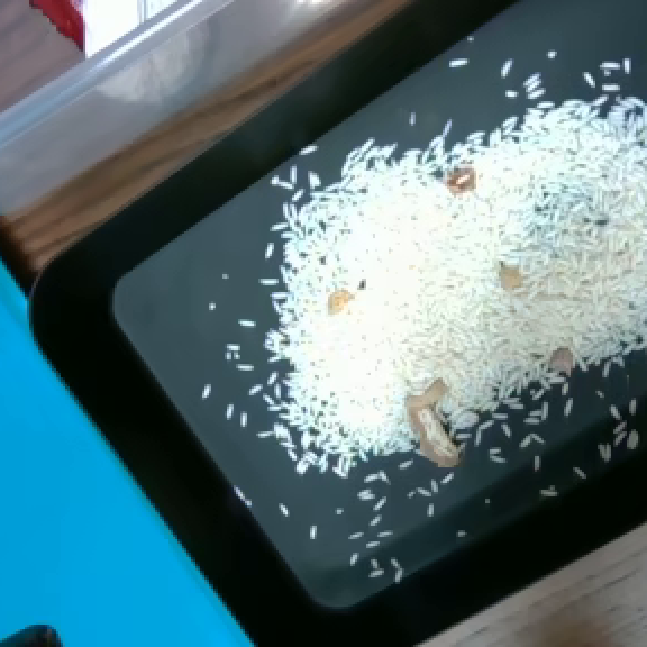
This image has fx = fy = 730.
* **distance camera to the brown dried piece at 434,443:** 295 mm.
